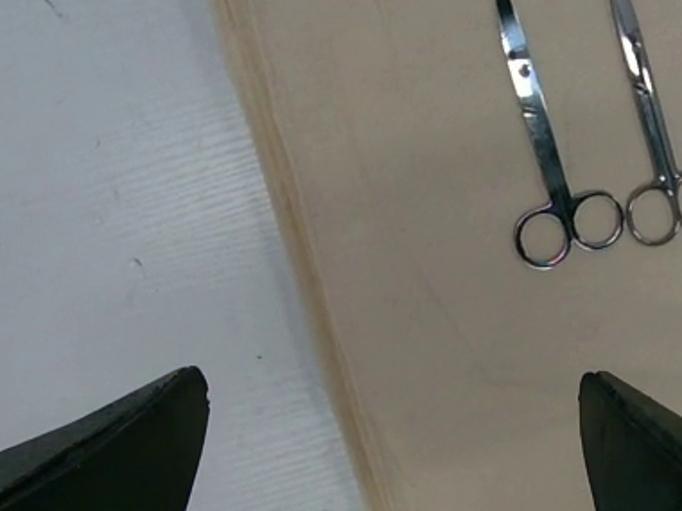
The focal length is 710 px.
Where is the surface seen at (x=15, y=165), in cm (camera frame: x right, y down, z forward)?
(-14.1, -3.9, 32.7)

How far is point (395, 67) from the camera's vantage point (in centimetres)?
31.6

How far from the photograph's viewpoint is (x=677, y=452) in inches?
3.58

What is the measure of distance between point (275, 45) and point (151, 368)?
156 mm

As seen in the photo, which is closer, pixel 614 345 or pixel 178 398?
pixel 178 398

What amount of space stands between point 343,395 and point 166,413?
210mm

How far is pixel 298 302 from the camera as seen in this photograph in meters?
0.33

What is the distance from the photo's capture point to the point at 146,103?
322mm

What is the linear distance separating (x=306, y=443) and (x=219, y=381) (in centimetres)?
5.0

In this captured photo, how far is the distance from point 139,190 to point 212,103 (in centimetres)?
5.1

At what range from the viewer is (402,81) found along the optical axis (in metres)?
0.32

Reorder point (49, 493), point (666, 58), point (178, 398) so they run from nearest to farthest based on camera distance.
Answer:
point (49, 493) → point (178, 398) → point (666, 58)

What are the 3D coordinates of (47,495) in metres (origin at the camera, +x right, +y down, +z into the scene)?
(-0.036, 0.030, 0.089)

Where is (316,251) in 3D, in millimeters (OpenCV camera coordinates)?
(-10, -1, 325)

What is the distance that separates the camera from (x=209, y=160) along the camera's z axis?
32.4cm

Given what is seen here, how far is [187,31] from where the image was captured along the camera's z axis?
0.32 metres

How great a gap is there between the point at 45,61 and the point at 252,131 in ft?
0.30

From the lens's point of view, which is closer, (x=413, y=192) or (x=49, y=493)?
(x=49, y=493)

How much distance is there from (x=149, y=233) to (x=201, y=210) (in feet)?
0.08

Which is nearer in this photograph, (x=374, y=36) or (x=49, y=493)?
(x=49, y=493)

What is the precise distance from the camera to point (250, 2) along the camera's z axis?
1.030 feet

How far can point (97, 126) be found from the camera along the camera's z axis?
324 millimetres

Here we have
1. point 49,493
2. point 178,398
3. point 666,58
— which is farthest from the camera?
point 666,58
